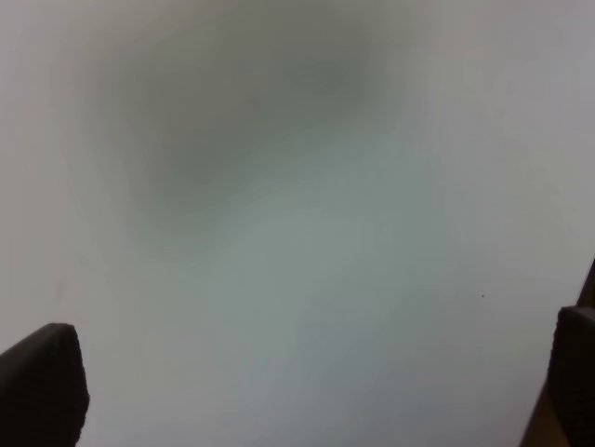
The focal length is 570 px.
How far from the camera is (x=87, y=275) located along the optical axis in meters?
0.372

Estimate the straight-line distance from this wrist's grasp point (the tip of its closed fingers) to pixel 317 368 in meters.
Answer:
0.220

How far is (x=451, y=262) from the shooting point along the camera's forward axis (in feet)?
1.019

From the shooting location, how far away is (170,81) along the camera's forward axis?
35.2 cm

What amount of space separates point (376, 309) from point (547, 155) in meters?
0.122

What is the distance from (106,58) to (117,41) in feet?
0.042

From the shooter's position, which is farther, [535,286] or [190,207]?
[190,207]

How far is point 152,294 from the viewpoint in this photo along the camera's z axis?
360 mm

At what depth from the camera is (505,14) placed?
0.298 metres

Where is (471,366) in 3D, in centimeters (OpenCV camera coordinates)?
(9.3, 7.7, 30.9)

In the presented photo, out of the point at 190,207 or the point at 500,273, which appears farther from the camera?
the point at 190,207

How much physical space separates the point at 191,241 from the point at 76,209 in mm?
84

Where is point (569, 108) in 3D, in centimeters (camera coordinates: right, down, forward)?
(13.7, -5.9, 29.2)

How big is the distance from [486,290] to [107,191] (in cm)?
23.9

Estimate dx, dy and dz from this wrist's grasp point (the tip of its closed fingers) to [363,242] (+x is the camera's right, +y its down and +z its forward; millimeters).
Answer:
(33, -18, 203)

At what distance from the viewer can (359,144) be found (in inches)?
12.68

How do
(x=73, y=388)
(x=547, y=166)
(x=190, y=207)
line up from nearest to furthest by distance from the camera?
1. (x=73, y=388)
2. (x=547, y=166)
3. (x=190, y=207)

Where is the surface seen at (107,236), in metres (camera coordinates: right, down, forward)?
(-0.124, 0.007, 0.367)

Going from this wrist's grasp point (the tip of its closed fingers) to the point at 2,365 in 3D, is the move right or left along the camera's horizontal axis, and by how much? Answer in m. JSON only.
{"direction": "left", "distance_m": 0.055}

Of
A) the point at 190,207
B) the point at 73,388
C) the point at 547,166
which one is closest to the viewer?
the point at 73,388

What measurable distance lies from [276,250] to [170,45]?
0.143m

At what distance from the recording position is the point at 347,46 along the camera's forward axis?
32.2cm

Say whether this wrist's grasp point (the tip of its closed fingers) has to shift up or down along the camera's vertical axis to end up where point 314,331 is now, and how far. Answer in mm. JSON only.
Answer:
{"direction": "down", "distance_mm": 35}

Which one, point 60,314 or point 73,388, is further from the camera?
point 60,314

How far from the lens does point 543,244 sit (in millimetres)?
298

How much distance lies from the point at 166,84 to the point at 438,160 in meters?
0.172

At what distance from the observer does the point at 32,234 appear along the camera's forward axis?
15.01 inches
